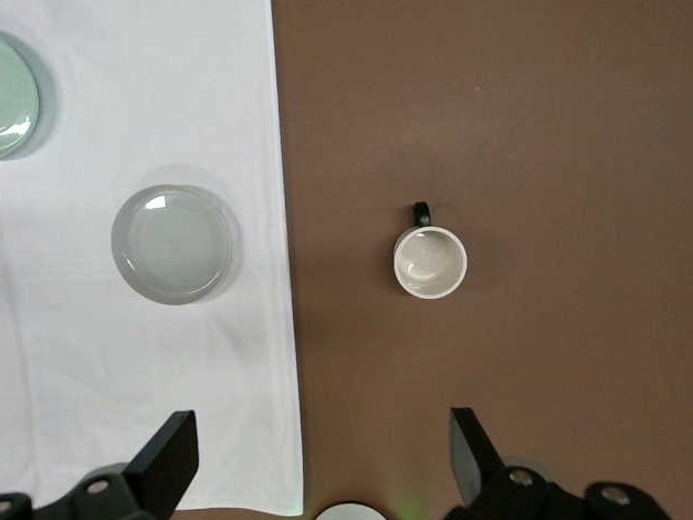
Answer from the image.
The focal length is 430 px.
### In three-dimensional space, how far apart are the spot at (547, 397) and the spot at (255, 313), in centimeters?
47.3 cm

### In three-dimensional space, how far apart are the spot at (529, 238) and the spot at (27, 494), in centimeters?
94.7 cm

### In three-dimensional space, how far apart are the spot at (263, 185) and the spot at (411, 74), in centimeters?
26.5 cm

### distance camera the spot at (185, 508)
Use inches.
28.9 in, roughly.

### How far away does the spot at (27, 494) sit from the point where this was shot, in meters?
The camera is 0.750 m from the spot at (27, 494).

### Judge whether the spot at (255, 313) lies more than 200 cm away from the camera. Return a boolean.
False

